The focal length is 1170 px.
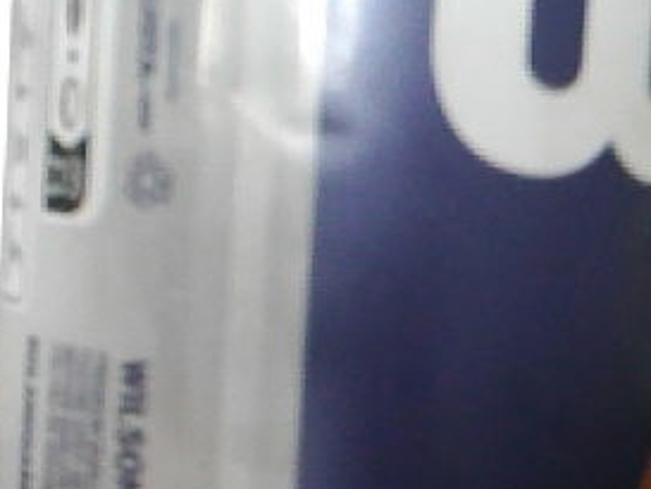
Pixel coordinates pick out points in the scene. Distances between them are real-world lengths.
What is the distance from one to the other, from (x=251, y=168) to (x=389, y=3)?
0.015 m

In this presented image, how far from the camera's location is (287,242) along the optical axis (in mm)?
81

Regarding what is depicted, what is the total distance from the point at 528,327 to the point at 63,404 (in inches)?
1.37

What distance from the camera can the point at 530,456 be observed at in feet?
0.276

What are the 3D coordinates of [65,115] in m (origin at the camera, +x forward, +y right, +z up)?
(0.087, -0.019, 0.010)

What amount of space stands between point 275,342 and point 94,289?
0.015 m

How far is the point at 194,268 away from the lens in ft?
0.272

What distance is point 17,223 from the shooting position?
0.308 ft

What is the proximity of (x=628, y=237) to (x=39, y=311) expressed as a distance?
45mm

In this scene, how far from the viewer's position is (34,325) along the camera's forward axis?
9.1 centimetres

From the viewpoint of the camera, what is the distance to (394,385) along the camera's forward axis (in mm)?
81

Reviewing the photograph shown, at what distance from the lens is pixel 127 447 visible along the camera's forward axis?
0.283 ft

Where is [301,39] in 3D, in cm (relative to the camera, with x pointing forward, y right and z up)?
(8.0, -0.2, 1.4)

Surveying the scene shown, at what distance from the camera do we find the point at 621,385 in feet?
0.286

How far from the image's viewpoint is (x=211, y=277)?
8.3 centimetres

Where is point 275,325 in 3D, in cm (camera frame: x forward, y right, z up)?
(8.2, -0.3, -0.6)
